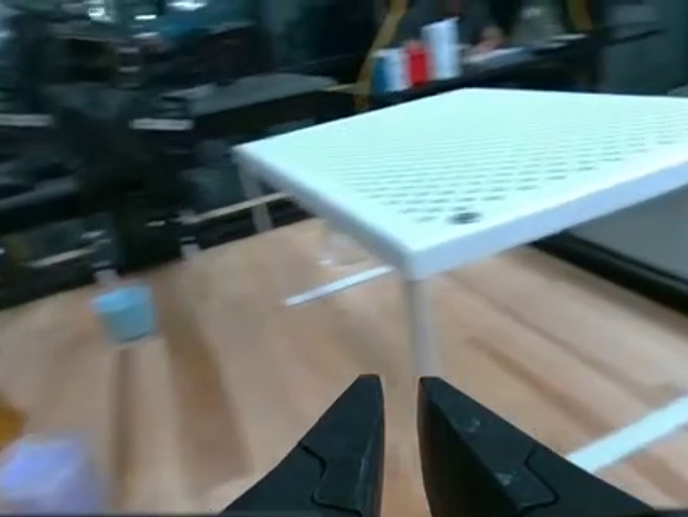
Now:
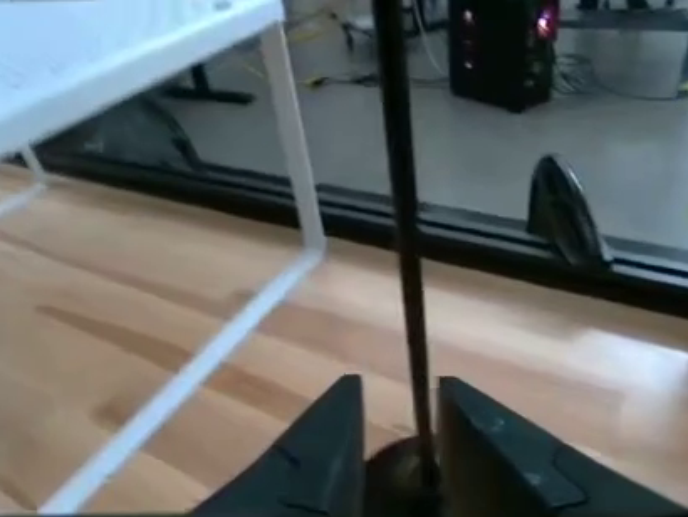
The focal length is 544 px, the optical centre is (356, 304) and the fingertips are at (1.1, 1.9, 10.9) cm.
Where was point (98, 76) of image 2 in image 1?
[662, 169]
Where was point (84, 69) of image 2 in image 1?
[652, 162]
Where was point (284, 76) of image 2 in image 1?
out of view
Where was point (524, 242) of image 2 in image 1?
out of view
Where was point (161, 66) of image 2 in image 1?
out of view
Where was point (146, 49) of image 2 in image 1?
out of view
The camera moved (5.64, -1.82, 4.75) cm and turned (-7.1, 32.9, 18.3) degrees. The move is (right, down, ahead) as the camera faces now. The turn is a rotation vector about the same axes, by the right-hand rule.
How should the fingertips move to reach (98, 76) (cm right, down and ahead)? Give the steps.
Match in image 1: (662, 169)
Lens distortion: small
With the camera's turn undone = (662, 169) rotated by (7.1, -32.9, -18.3) degrees = (269, 77)
Parallax in x = 269 - 98 = 171 px
Pixels from centre = 269 - 356 = -87 px
Depth = (focal length × move right - pixels from centre × move ahead) / parallax = (544 × 5.64 - (-87) × 4.75) / 171 = (3068.16 - (-413.25)) / 171 = 3481.41 / 171 = 20.4 cm
Right of the camera ≈ -9.8 cm
Down from the camera ≈ -8.7 cm
From the fingertips = (right, down, depth) - fingertips = (-9.8, -8.7, 20.4) - (1.1, 1.9, 10.9) = (-10.9, -10.6, 9.5) cm
Between the fingers? no
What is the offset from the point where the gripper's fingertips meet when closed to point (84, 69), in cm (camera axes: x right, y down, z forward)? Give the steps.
Match in image 1: (652, 162)
Lens distortion: small
With the camera's turn undone = (652, 162) rotated by (7.1, -32.9, -18.3) degrees = (259, 72)
Parallax in x = 259 - 84 = 175 px
Pixels from centre = 259 - 356 = -97 px
Depth = (focal length × move right - pixels from centre × move ahead) / parallax = (544 × 5.64 - (-97) × 4.75) / 175 = (3068.16 - (-460.75)) / 175 = 3528.91 / 175 = 20.2 cm
Right of the camera = (x - centre x) × depth / focal length = (84 - 356) × 20.2 / 544 = -10.1 cm
Down from the camera = (y - centre y) × depth / focal length = (69 - 304) × 20.2 / 544 = -8.7 cm
From the fingertips = (right, down, depth) - fingertips = (-10.1, -8.7, 20.2) - (1.1, 1.9, 10.9) = (-11.2, -10.6, 9.3) cm
Between the fingers? no
